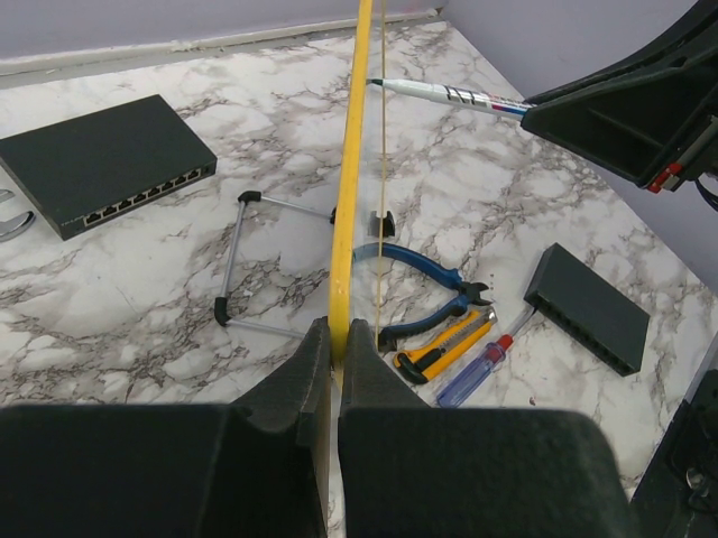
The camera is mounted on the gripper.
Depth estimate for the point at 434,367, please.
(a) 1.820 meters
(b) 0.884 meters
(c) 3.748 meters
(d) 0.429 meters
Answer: (d)
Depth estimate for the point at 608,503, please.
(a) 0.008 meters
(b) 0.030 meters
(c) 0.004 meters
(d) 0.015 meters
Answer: (b)
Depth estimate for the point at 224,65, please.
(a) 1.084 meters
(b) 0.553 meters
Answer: (b)
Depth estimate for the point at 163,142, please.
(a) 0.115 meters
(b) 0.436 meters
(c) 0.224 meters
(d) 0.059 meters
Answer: (b)
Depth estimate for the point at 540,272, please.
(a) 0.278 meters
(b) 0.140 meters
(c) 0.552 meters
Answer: (c)
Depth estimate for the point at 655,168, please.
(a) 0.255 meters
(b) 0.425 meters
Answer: (a)
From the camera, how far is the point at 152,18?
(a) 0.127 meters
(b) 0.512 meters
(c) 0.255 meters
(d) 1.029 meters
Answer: (b)
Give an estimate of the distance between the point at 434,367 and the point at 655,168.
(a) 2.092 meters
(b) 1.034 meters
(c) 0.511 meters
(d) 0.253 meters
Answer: (d)
